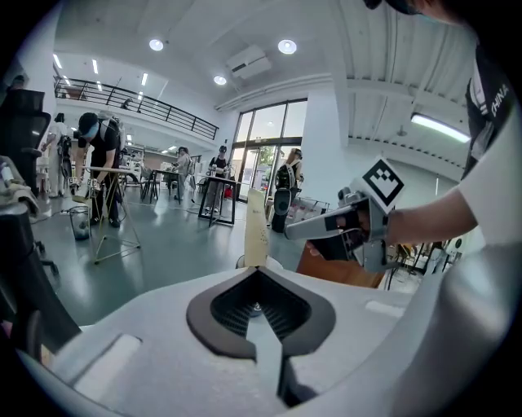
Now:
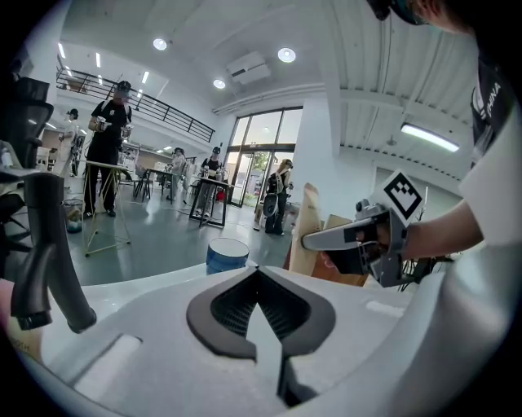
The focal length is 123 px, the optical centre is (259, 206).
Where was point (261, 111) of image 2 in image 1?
[264, 106]
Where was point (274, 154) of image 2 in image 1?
[280, 148]
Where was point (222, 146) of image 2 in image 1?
[227, 143]
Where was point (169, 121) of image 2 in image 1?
[172, 121]
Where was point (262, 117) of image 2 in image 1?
[266, 111]
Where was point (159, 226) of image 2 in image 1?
[168, 227]
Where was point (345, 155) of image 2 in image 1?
[354, 146]
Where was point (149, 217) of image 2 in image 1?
[158, 218]
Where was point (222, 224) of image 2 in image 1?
[231, 222]
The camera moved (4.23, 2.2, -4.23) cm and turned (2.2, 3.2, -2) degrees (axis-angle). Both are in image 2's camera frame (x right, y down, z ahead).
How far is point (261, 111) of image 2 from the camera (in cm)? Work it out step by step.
Same point in image 1: (264, 106)
Lens distortion: too large to triangulate
Depth by eye: about 466.1 cm
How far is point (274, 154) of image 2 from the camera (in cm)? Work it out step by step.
Same point in image 1: (280, 148)
Lens distortion: small
With the camera's turn undone = (280, 148) rotated by (-2.2, -3.2, 2) degrees = (275, 155)
Shift in x = 275 - 274 = 1 px, too small to triangulate
Depth by eye: about 425.2 cm
